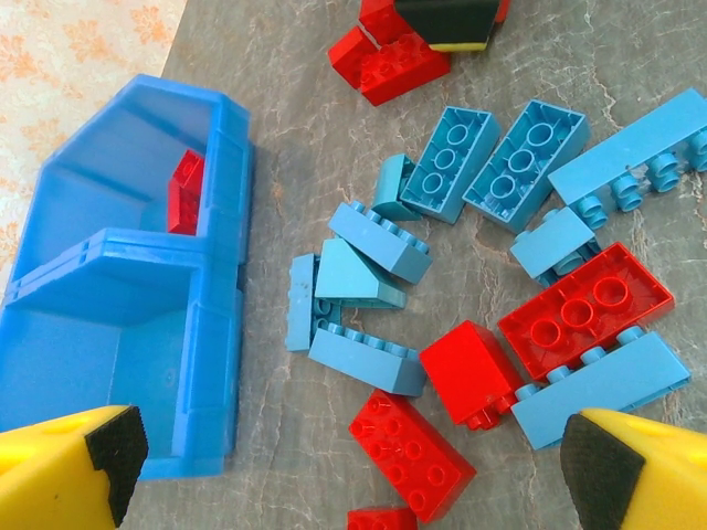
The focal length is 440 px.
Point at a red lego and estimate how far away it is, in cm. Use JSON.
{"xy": [411, 453], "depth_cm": 21.8}
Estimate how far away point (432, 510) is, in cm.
20.7
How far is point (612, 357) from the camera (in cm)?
16.7
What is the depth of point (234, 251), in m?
0.348
